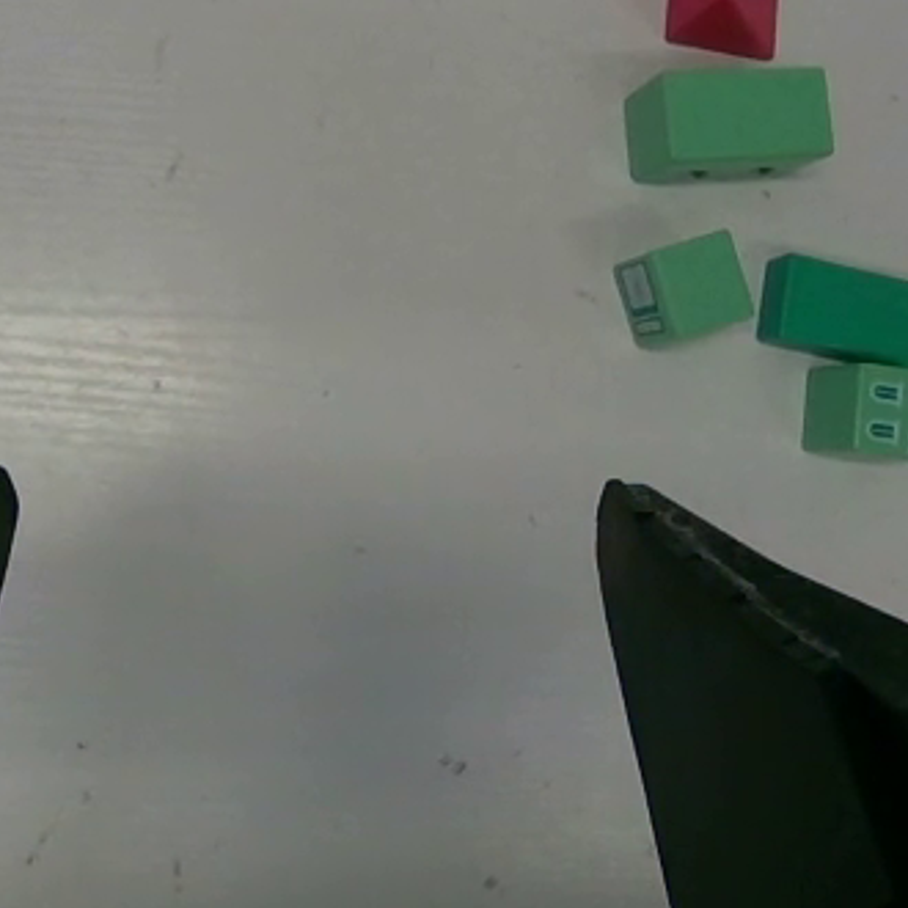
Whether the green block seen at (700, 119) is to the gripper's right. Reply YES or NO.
YES

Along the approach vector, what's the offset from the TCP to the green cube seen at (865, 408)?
13.2 cm

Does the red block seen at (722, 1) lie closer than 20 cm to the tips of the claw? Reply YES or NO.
NO

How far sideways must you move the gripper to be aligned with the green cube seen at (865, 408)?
right by 17.4 cm

